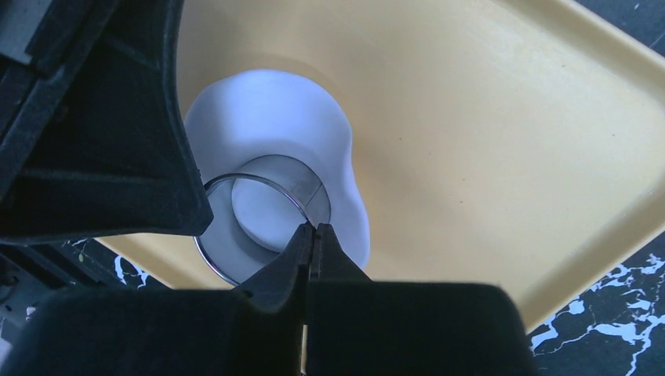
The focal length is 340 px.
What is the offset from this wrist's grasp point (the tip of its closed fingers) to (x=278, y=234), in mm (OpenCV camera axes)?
(-19, 4, 21)

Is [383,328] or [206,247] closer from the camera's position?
[383,328]

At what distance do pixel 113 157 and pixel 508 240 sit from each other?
163mm

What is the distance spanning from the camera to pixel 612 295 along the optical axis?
15.8cm

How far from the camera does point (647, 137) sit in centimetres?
12.9

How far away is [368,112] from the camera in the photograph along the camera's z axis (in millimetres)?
151

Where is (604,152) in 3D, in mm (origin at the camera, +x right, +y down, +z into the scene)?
(109, -16, 135)

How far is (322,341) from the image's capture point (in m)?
0.031

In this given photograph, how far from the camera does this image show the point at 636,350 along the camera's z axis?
165 millimetres

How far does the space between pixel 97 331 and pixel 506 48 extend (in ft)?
0.488

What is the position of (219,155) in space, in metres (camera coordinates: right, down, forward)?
(-0.055, -0.018, 0.165)

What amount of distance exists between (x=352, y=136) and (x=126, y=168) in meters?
0.091

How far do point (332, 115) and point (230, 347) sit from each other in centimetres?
12.6

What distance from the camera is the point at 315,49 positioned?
5.74 inches

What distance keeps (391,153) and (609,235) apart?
0.101 m

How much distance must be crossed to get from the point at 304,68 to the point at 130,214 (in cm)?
9.2

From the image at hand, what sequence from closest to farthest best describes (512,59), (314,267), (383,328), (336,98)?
(383,328)
(314,267)
(512,59)
(336,98)

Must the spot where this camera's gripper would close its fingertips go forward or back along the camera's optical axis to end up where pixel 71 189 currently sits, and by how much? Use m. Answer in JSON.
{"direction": "back", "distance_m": 0.048}

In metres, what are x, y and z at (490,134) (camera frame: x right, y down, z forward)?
(0.066, -0.024, 0.142)

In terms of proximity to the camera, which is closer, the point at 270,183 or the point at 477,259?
the point at 270,183

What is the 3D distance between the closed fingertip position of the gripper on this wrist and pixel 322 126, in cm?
4.7

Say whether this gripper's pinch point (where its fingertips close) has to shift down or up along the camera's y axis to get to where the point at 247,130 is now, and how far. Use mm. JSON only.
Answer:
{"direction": "up", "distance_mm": 46}

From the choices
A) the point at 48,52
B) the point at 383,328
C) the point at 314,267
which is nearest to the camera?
the point at 383,328

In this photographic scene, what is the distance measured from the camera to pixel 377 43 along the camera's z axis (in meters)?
0.139

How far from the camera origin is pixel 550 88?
13.1 cm

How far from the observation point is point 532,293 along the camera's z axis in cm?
16.3

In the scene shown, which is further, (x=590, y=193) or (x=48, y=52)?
(x=590, y=193)
